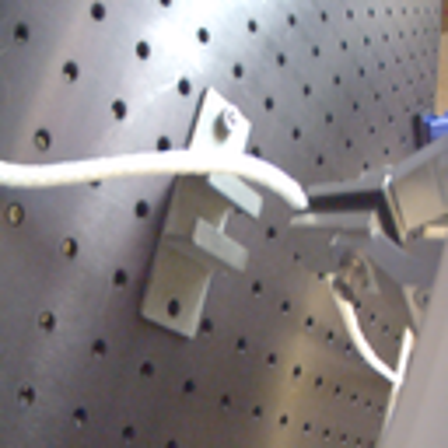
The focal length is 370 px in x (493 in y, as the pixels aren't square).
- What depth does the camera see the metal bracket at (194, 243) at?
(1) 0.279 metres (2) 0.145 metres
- 2
